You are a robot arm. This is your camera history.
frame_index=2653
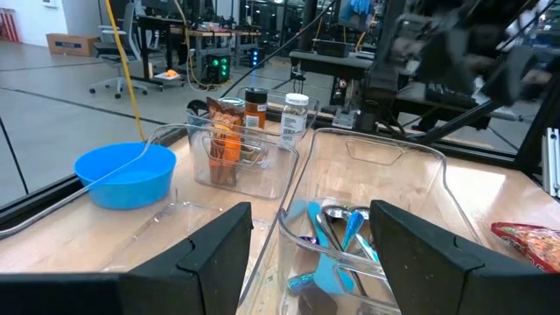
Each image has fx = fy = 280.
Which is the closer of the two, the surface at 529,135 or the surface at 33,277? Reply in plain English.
The closer one is the surface at 33,277.
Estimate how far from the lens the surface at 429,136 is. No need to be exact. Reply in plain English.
66 cm.
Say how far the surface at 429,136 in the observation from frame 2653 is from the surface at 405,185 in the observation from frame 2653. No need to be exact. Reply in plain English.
Around 23 cm.
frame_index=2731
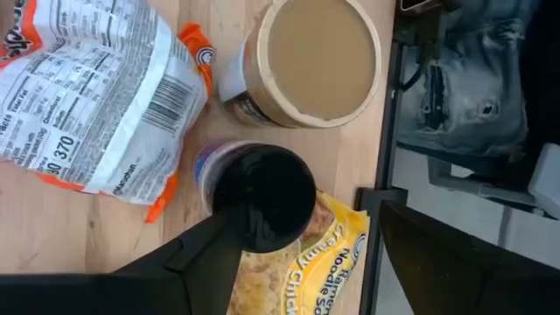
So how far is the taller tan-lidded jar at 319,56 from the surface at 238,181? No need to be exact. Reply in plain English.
Around 6 cm.
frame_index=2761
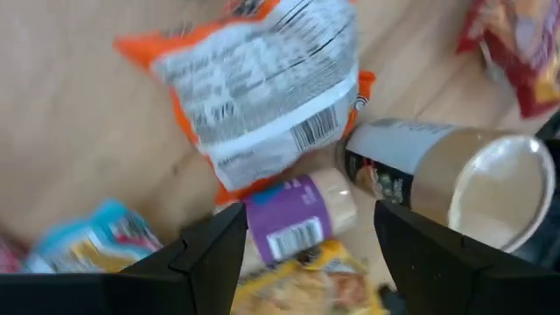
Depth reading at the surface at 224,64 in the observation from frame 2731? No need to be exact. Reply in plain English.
The camera is 20 cm from the surface at 224,64 in the observation from frame 2731.
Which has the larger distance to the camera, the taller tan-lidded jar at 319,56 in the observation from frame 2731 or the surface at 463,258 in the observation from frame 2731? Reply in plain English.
Farther: the taller tan-lidded jar at 319,56 in the observation from frame 2731
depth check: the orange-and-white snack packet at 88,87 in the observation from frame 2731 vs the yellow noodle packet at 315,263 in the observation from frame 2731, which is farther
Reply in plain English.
The yellow noodle packet, it's more distant.
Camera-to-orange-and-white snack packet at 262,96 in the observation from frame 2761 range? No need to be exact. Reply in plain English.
14 cm, roughly.
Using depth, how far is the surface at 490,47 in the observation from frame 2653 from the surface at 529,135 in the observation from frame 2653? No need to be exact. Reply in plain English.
Just about 44 cm.
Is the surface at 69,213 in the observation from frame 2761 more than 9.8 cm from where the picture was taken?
yes
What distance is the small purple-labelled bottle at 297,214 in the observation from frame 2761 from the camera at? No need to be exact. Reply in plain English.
It's roughly 17 cm from the lens.
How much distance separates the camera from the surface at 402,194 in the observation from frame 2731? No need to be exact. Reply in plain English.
The camera is 26 cm from the surface at 402,194 in the observation from frame 2731.
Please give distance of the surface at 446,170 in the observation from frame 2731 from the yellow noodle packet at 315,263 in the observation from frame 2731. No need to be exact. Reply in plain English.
Approximately 74 cm.
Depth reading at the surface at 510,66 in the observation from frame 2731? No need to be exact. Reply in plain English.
55 cm from the camera.
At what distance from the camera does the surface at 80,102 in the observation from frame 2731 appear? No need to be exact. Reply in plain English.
Roughly 13 cm from the viewpoint.
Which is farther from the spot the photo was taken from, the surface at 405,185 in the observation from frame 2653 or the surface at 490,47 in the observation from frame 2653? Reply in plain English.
The more distant is the surface at 405,185 in the observation from frame 2653.
